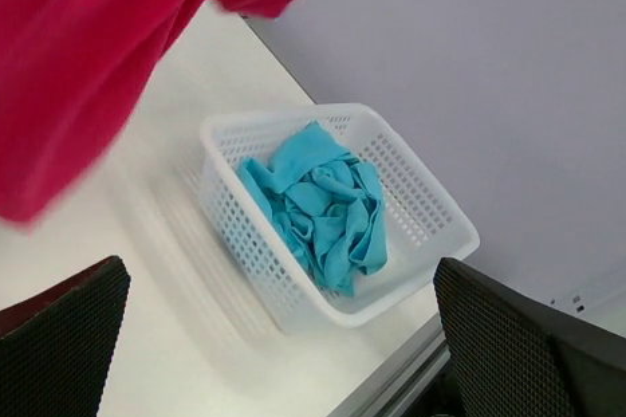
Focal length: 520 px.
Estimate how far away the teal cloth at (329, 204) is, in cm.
63.4
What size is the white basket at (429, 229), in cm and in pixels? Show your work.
Actual span ≈ 26.0 cm
Edge pixels: (269, 112), (394, 303)
Span in the image = √((394 - 269)² + (303 - 112)²) = 228 px
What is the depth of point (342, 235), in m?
0.605
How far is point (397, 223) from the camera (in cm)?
76.3
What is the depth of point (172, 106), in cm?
69.7
